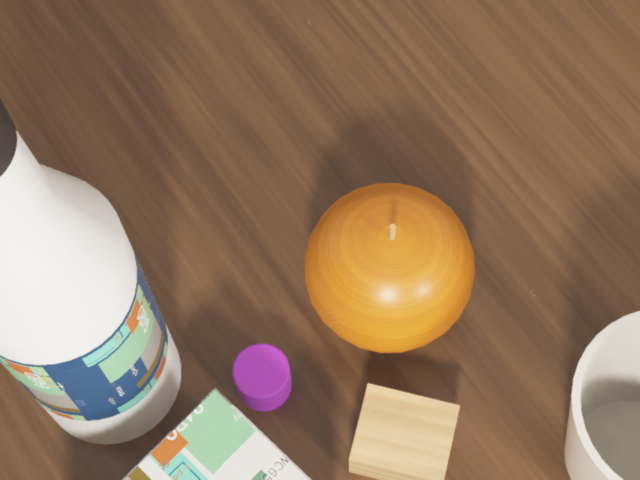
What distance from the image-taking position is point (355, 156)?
54.4cm

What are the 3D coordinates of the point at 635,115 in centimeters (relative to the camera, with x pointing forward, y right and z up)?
(55.0, 14.8, 5.8)

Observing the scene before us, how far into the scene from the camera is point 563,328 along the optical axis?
510mm

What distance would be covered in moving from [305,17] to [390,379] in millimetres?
187

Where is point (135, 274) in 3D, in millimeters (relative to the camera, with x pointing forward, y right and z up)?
(398, -62, -12)

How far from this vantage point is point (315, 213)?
0.534 metres

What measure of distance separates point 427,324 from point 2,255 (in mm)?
186

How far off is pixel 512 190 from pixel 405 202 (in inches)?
3.45

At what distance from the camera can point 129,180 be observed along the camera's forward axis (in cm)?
54.2

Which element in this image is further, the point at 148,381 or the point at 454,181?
the point at 454,181

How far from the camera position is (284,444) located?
1.616 ft

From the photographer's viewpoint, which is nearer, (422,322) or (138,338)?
(138,338)

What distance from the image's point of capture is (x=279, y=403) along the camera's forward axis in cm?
49.4

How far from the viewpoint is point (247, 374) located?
48.2 cm

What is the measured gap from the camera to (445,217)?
1.542 feet

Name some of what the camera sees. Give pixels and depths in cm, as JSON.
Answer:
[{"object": "cylinder", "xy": [262, 377], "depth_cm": 48.1}]

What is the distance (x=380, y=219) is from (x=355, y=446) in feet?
0.298

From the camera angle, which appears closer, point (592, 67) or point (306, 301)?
point (306, 301)
